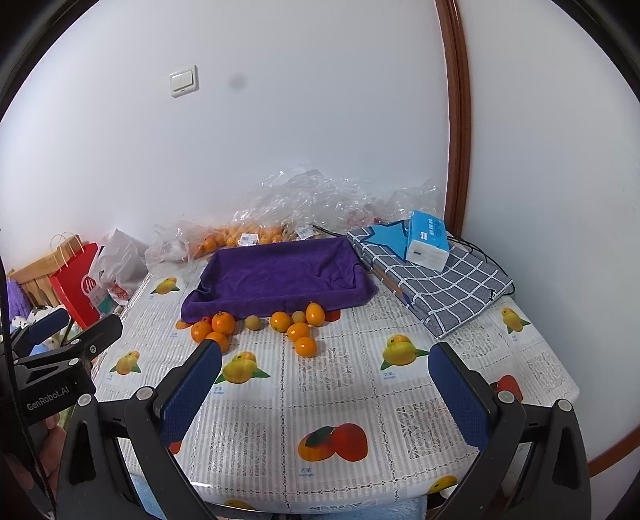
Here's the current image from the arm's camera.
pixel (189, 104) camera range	507 mm
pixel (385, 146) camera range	647 mm
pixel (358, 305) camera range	446 mm
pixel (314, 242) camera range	591 mm
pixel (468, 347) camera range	335 mm
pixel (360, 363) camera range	344 mm
